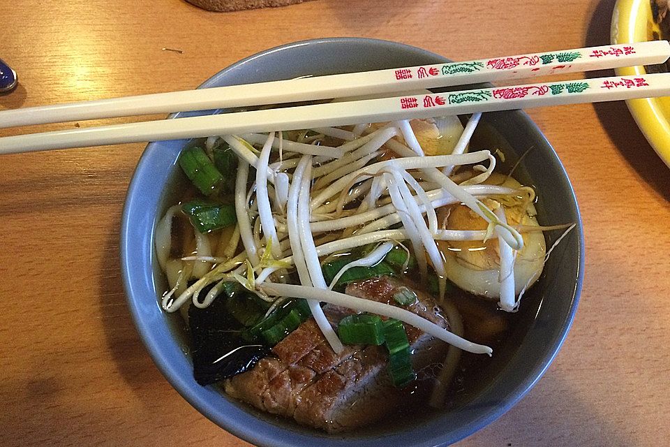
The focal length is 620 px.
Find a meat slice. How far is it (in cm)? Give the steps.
Pixel: (333, 373)
Opposite edges: (252, 404), (447, 323)
Apparent span = √((447 - 252)² + (404 - 323)²) = 211 px
Real span ≈ 8.0 cm
Distance from the camera = focal length · real span / apparent span = 620 · 8.0 / 211 = 23.5 cm
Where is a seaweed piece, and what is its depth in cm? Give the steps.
Pixel: (220, 343)
Opposite edges: (202, 290), (234, 374)
Apparent span = √((234 - 202)² + (374 - 290)²) = 90 px
Real span ≈ 3.4 cm
Distance from the camera = focal length · real span / apparent span = 620 · 3.4 / 90 = 23.4 cm
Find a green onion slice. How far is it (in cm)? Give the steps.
Pixel: (209, 215)
Opposite edges: (181, 210), (236, 218)
Apparent span = √((236 - 181)² + (218 - 210)²) = 56 px
Real span ≈ 2.3 cm
Distance from the camera = focal length · real span / apparent span = 620 · 2.3 / 56 = 25.5 cm
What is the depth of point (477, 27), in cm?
32.6
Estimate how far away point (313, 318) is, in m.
0.239
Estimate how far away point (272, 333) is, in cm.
23.8
